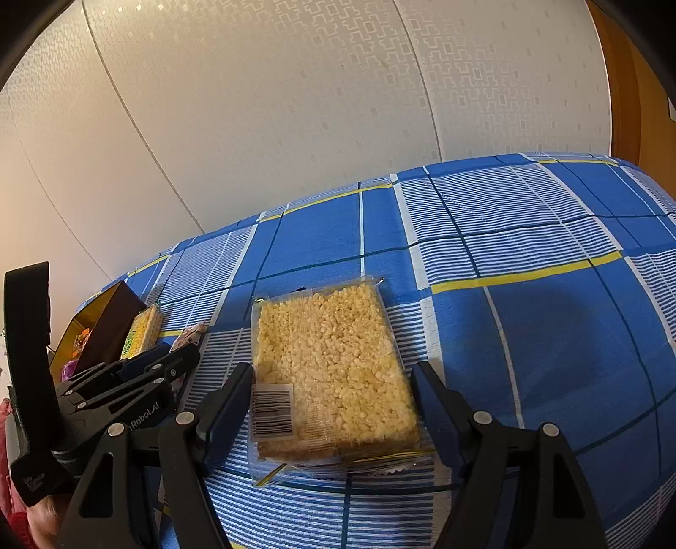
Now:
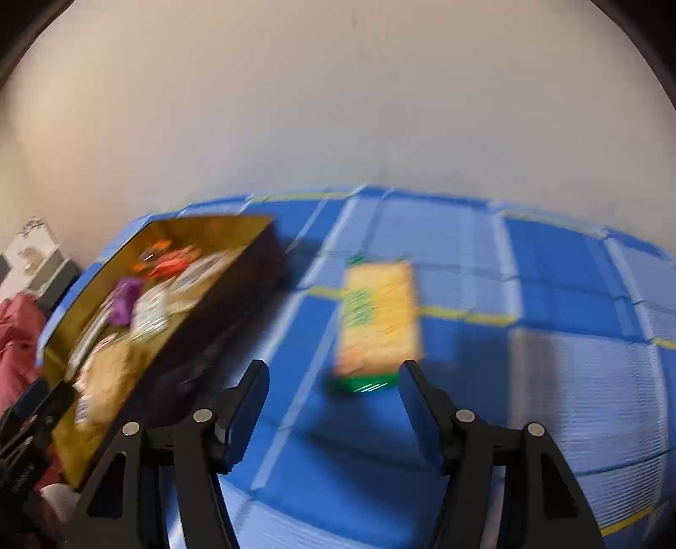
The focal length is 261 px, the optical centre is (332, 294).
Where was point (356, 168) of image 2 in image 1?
[179, 228]
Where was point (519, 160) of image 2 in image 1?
[282, 159]
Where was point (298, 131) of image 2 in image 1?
[137, 216]
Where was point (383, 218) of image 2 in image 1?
[175, 269]
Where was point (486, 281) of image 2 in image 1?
[205, 299]
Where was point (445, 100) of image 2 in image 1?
[201, 149]
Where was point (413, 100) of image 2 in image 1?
[184, 162]
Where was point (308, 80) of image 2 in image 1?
[126, 178]
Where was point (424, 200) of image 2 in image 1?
[207, 240]
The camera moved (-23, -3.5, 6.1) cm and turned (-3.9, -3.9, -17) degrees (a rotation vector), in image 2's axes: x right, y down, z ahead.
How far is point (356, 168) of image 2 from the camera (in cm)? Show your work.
Same point in image 1: (179, 228)
Lens distortion: too large to triangulate
Depth by eye ≈ 34.0 cm
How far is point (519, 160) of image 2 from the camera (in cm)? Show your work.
Same point in image 1: (282, 159)
Lens distortion: too large to triangulate
Depth by eye ≈ 23.7 cm
